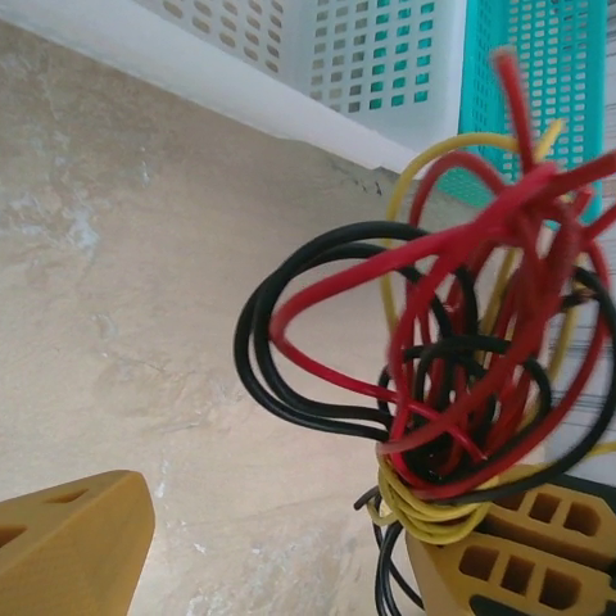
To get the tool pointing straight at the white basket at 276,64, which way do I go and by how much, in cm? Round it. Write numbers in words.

left by seven centimetres; up by seven centimetres

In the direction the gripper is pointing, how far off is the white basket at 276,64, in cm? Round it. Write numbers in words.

twenty-six centimetres

